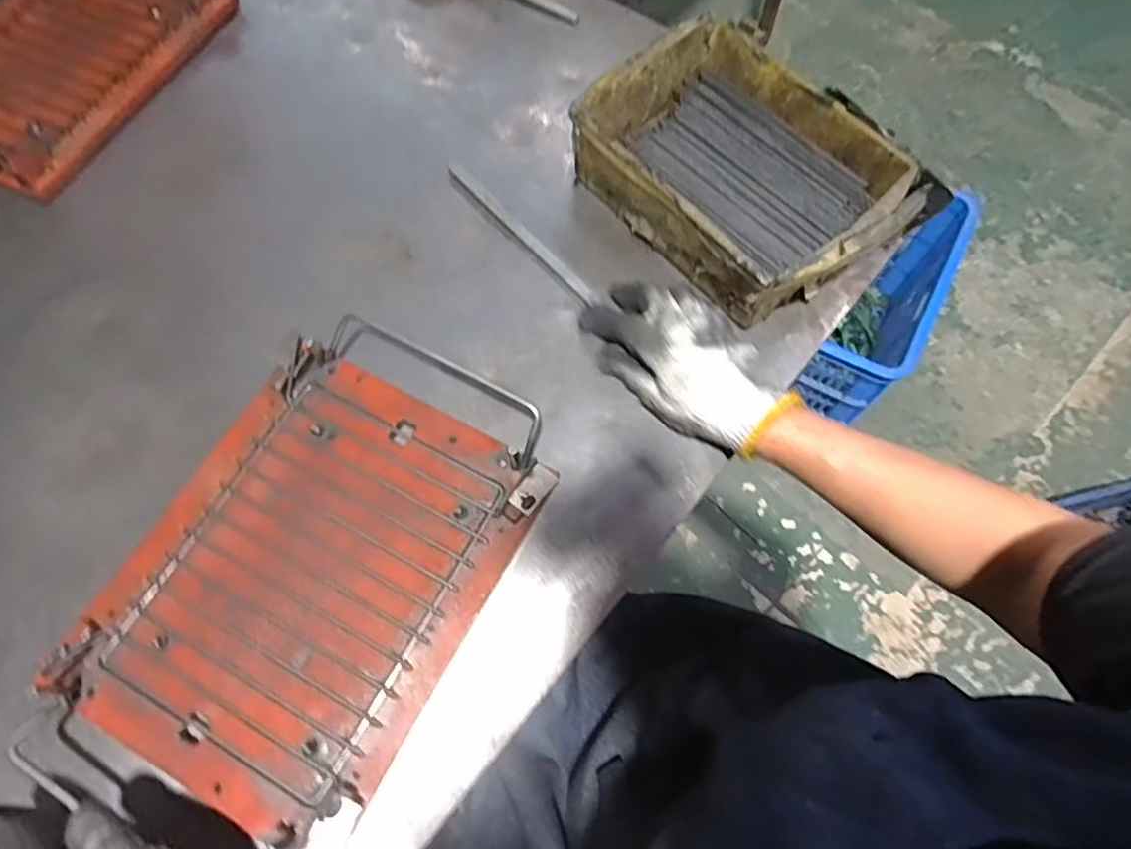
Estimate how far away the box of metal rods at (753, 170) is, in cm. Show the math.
Edge pixels: (620, 63), (852, 264)
True size ≈ 26.4 cm
Size in the image = sqrt((852 - 620)^2 + (264 - 63)^2) = 307 px
Focal length ≈ 650 px
Depth = focal length * true size / size in the image = 650 * 26.4 / 307 = 55.9 cm
